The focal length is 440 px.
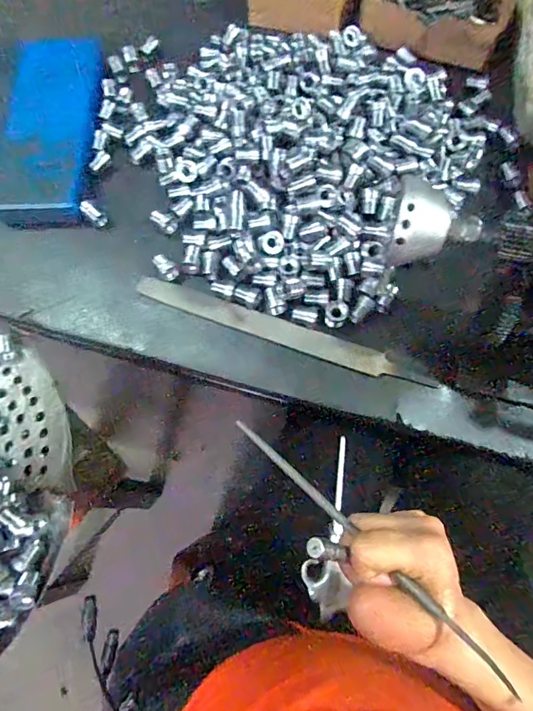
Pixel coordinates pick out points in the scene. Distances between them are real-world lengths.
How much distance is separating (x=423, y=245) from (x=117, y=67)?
0.487m

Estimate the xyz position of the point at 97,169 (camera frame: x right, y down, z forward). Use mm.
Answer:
(-186, -205, 478)

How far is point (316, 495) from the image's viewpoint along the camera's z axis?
0.297m

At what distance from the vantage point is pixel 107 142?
0.489 metres

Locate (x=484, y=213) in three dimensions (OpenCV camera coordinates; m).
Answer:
(0.224, -0.146, 0.448)

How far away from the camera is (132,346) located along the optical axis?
43.2 centimetres

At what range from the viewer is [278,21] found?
1.786 feet

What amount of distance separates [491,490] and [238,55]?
0.546 metres

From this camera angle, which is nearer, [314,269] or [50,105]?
[314,269]

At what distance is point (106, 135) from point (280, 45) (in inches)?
9.08

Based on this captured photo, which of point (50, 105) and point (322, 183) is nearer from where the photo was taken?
point (322, 183)

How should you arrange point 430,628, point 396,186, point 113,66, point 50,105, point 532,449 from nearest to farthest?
point 430,628 < point 532,449 < point 396,186 < point 113,66 < point 50,105

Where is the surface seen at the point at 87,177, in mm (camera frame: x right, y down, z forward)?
(-198, -196, 481)

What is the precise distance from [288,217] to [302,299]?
8.1 centimetres

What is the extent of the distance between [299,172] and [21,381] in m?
0.363

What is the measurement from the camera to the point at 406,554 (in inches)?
9.61

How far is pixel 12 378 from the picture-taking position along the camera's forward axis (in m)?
0.473

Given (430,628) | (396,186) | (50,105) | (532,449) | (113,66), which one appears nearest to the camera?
(430,628)

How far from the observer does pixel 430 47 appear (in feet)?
1.731

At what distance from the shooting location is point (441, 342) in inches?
15.92

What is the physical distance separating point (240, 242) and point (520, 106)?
13.57 inches

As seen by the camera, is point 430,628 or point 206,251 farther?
point 206,251

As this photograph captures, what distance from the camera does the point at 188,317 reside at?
439 mm
